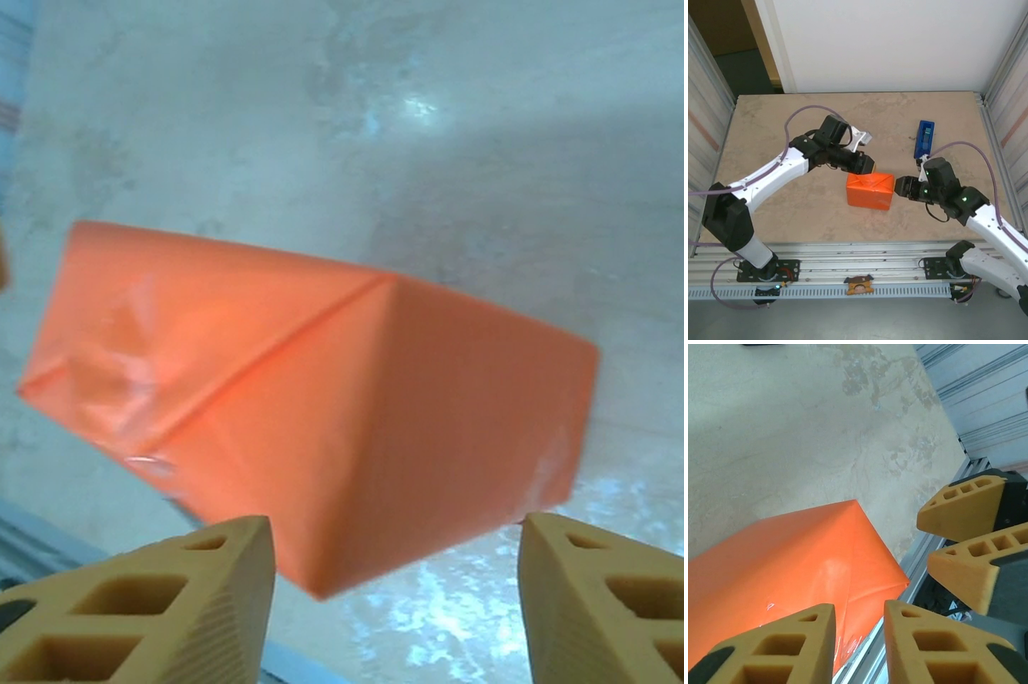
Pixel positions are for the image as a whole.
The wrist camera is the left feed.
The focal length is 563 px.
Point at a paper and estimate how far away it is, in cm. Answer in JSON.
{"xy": [368, 413], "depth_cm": 11.9}
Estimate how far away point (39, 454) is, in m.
0.513
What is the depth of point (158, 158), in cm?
46.1
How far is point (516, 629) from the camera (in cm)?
24.0
